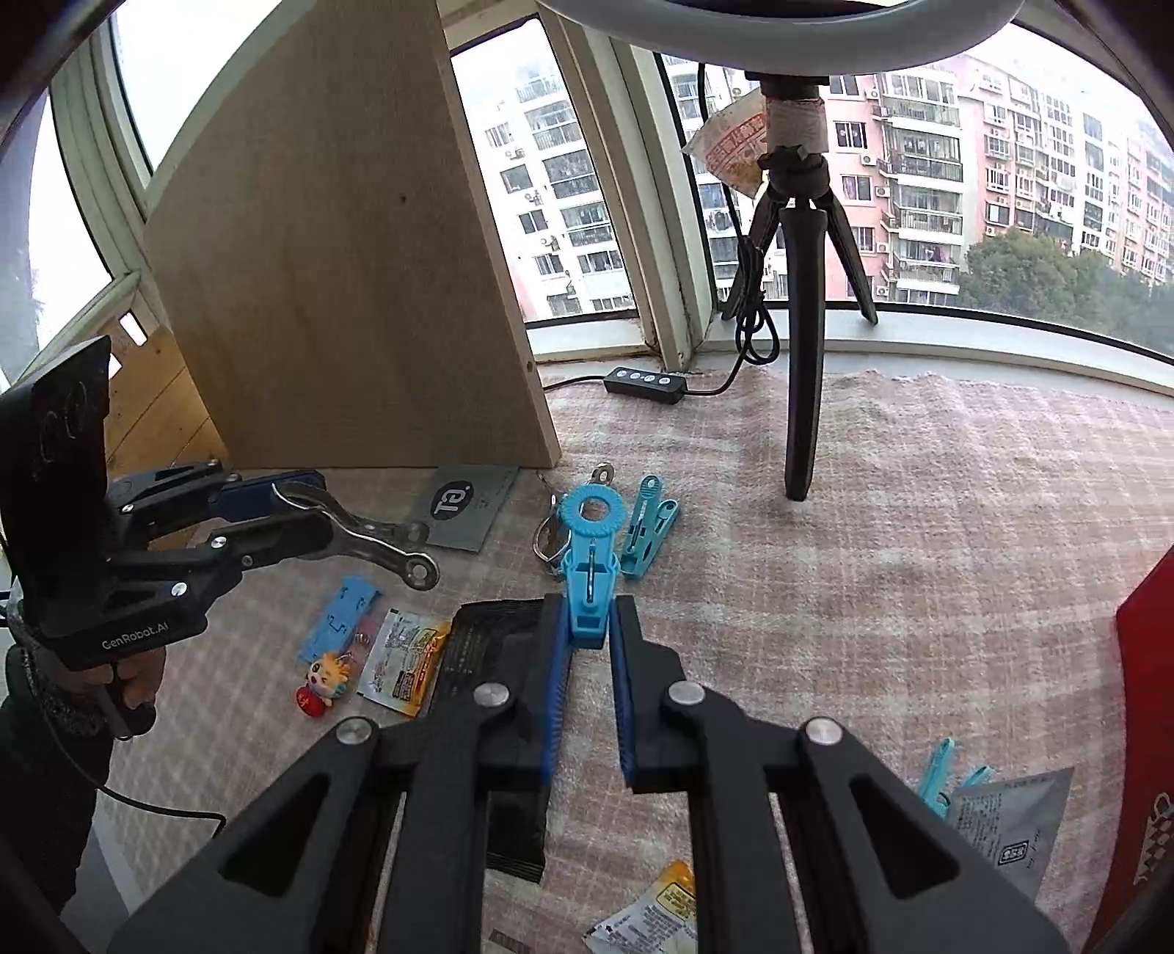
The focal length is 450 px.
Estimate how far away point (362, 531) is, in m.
0.17
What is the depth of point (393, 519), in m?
0.33
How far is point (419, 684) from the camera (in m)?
0.23
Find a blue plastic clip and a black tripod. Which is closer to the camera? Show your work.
Blue plastic clip: at (654, 514), depth ≈ 24.4 cm
Black tripod: at (800, 177), depth ≈ 16.2 cm
Depths: 16.2 < 24.4
Closer: black tripod
